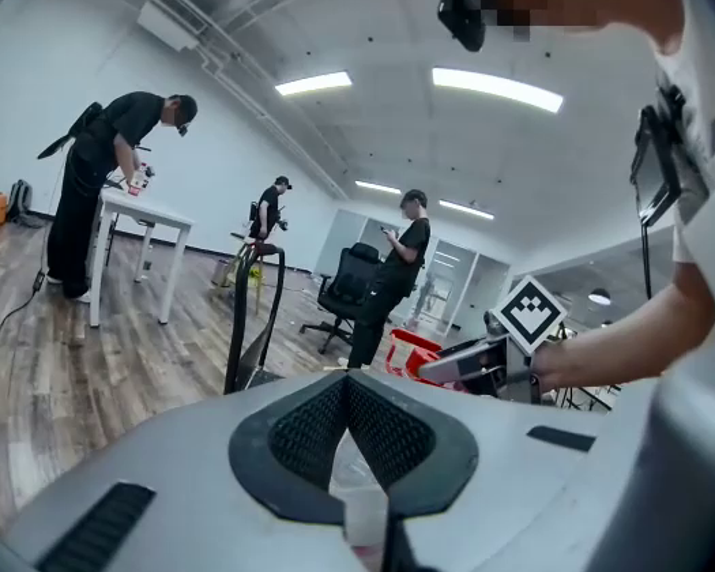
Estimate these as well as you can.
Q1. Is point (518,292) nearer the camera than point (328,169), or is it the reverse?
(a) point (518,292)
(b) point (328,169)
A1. (a) point (518,292)

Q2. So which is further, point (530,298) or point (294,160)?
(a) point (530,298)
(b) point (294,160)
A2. (b) point (294,160)

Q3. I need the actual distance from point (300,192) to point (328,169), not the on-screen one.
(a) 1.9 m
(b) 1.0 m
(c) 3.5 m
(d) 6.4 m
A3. (b) 1.0 m

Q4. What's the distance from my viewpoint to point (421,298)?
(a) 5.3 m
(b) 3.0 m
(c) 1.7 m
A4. (a) 5.3 m

